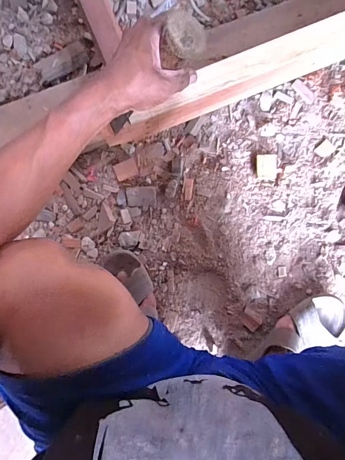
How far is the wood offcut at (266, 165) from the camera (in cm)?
70.5
